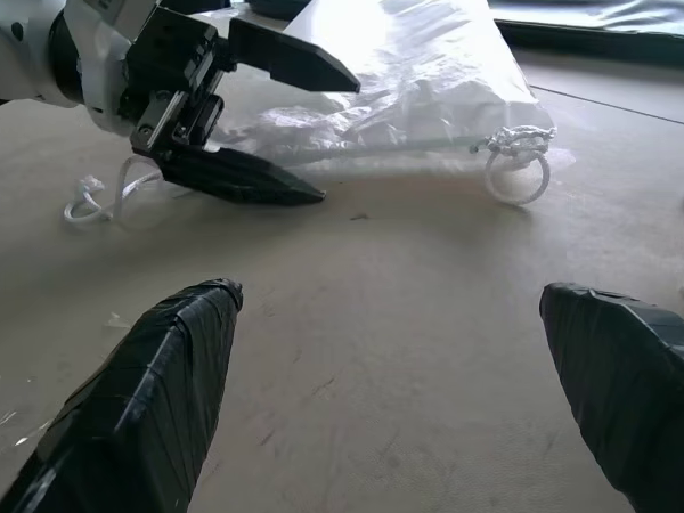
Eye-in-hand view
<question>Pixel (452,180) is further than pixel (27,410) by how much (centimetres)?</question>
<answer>8 cm.</answer>
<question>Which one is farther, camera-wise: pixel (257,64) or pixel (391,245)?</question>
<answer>Pixel (257,64).</answer>
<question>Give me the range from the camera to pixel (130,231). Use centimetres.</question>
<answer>22 cm.</answer>
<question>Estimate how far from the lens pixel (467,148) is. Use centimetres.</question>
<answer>22 cm.</answer>
